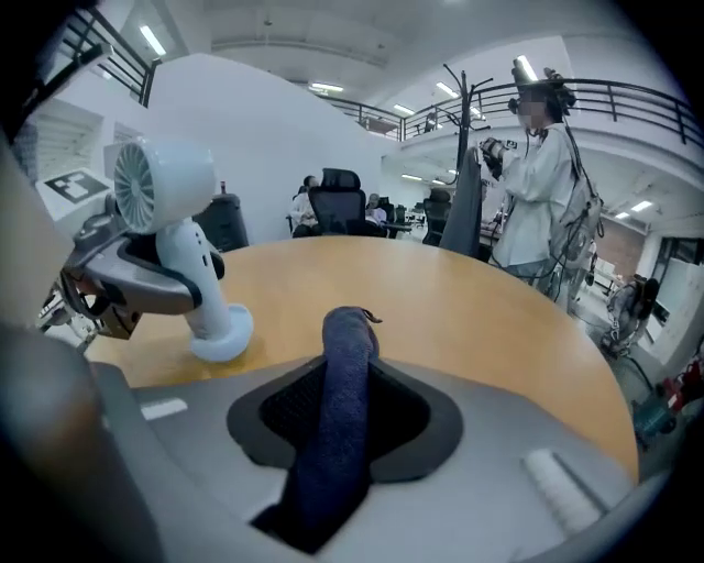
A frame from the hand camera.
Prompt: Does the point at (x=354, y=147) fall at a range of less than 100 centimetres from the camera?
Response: No

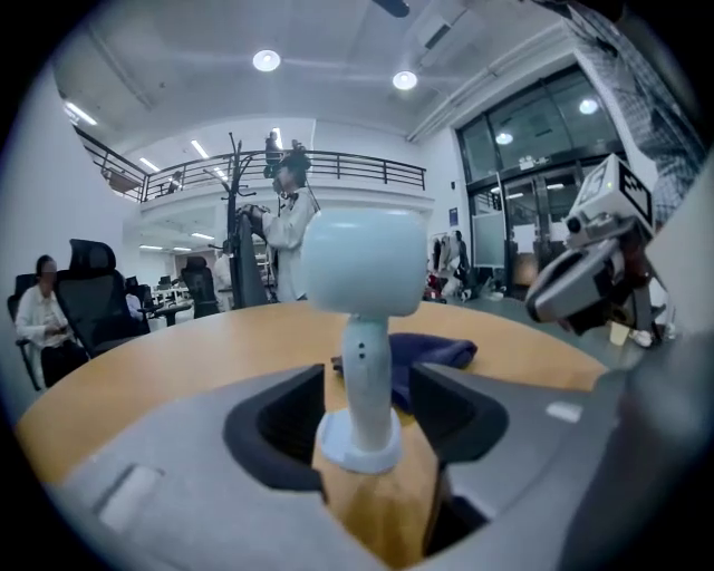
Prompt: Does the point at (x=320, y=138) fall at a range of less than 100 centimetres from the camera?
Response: No

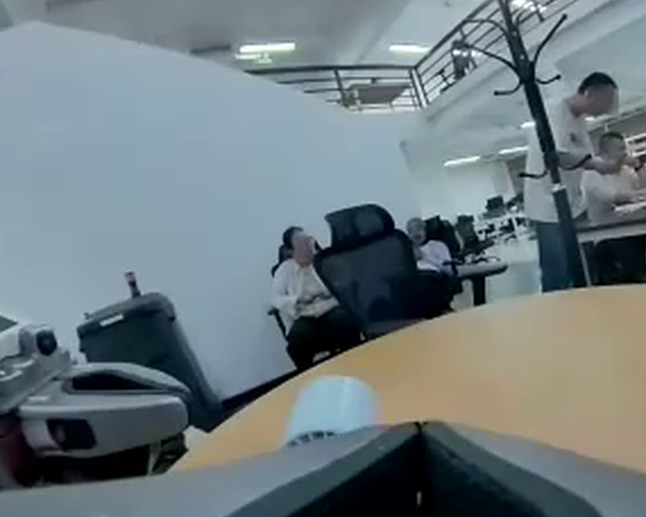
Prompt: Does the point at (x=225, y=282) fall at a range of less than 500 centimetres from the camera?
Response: Yes

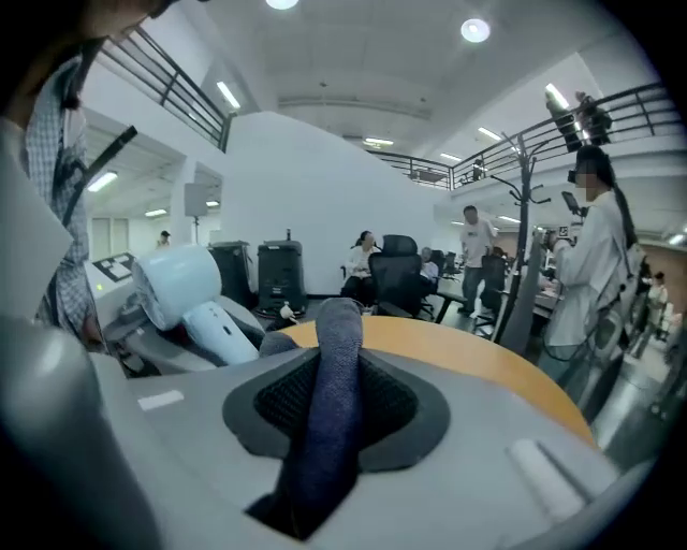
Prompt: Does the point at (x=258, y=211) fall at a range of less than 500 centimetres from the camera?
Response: Yes

